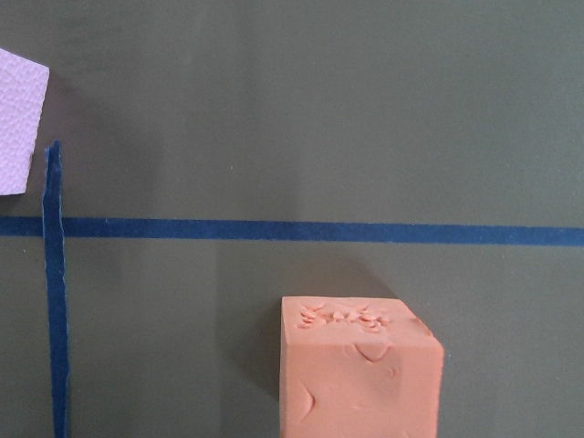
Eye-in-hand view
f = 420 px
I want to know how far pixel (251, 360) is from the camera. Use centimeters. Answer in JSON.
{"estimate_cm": 22.1}
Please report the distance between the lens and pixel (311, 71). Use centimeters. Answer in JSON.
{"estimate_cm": 20.4}
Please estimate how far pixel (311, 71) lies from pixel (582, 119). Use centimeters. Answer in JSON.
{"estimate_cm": 13.9}
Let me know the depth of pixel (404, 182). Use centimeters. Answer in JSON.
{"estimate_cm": 21.2}
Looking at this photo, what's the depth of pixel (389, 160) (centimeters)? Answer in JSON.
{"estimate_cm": 21.1}
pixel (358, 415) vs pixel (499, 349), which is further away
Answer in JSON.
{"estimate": "pixel (499, 349)"}
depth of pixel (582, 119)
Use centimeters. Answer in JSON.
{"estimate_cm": 21.2}
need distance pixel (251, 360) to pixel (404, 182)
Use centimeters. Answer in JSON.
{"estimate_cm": 12.1}
